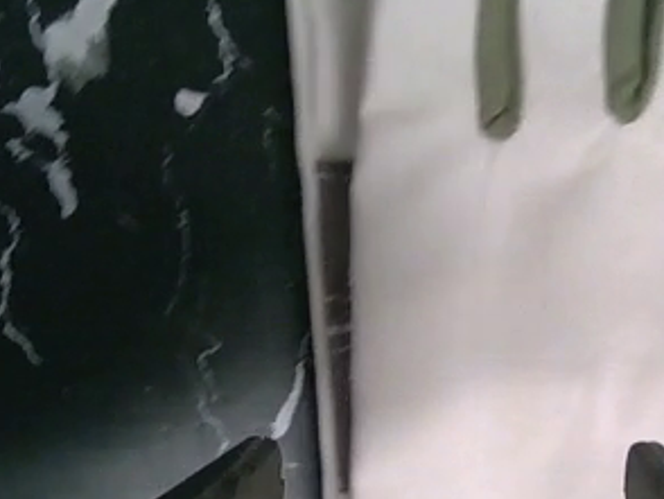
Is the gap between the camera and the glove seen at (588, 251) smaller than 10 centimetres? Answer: nope
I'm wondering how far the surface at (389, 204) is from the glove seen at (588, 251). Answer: roughly 5.2 centimetres
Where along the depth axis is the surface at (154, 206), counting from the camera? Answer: roughly 20.4 centimetres
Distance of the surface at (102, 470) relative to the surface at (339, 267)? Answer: roughly 7.0 centimetres
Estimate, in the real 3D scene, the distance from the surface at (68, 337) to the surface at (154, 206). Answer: roughly 3.4 centimetres
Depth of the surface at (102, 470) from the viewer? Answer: roughly 20.1 centimetres
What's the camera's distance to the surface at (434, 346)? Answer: roughly 20.2 centimetres
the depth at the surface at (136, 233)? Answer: roughly 20.3 centimetres
